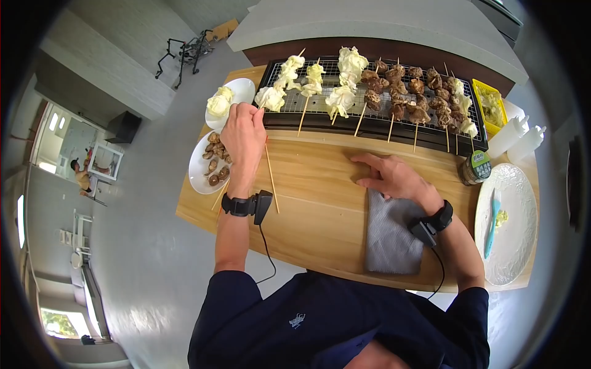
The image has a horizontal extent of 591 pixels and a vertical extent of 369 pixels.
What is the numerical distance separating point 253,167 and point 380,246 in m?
0.295

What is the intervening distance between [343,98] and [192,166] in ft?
1.571

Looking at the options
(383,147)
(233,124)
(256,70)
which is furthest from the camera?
(256,70)

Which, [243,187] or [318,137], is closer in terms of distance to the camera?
[243,187]

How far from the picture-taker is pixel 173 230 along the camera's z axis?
1635 millimetres

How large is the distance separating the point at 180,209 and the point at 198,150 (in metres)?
0.209

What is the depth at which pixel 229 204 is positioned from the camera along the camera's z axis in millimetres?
342

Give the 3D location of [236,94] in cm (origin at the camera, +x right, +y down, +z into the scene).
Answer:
(-19.6, -31.2, 58.3)

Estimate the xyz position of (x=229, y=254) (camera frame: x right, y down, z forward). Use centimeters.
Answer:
(-12.8, 14.1, 34.5)

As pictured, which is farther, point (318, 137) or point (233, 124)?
point (318, 137)

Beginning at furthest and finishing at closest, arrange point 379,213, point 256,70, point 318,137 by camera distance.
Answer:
point 256,70 → point 318,137 → point 379,213

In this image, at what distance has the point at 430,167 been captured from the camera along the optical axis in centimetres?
34.2

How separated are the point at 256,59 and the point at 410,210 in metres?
0.765

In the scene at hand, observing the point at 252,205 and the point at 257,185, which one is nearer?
the point at 252,205

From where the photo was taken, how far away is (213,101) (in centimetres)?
53.3

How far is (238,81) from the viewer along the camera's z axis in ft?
1.787

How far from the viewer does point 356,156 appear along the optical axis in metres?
0.387

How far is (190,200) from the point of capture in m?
0.543

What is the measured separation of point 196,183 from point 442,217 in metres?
0.617

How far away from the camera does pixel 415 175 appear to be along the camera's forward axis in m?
0.295

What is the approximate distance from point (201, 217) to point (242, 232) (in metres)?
0.226

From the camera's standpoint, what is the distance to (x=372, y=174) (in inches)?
14.84

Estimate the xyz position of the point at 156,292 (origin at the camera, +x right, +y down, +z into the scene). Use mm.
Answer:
(-1645, 1306, 1545)
